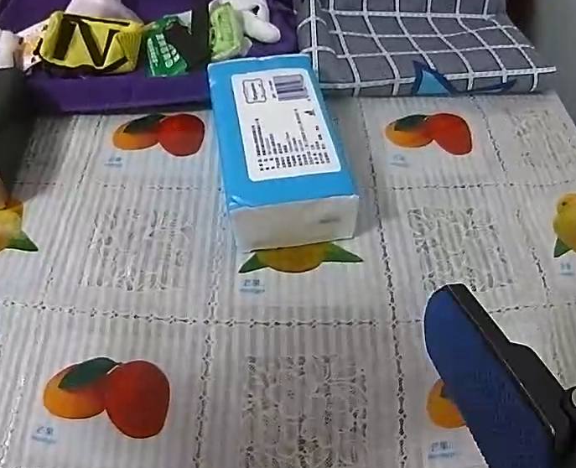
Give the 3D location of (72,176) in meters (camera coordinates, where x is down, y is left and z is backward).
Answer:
(-0.046, 0.185, -0.416)

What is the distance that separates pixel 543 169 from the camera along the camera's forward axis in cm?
43.6

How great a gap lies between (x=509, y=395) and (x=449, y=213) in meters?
0.337

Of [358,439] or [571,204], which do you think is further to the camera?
[571,204]

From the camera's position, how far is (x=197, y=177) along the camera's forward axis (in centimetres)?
42.1

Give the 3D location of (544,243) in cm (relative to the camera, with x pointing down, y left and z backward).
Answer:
(1.6, -20.9, -38.6)

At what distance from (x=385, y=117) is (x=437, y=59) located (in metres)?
0.085

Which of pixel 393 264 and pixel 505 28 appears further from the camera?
pixel 505 28

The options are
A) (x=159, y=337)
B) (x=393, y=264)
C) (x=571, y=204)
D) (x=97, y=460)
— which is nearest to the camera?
(x=97, y=460)

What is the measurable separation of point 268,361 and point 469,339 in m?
0.244

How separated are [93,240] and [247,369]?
6.13 inches

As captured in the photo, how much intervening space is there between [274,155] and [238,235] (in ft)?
0.199

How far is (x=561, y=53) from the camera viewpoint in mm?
652

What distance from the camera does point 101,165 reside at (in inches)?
16.68

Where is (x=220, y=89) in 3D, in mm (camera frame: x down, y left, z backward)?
(-114, 53, -396)

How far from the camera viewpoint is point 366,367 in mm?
329

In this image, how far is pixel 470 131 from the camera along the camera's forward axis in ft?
1.506

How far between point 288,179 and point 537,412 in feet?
0.925

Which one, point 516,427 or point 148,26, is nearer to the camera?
point 516,427

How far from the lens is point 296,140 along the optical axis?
364mm

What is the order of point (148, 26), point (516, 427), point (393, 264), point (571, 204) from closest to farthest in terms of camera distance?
1. point (516, 427)
2. point (393, 264)
3. point (571, 204)
4. point (148, 26)

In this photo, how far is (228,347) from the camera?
33.5cm

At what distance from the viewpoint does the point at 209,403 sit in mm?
313
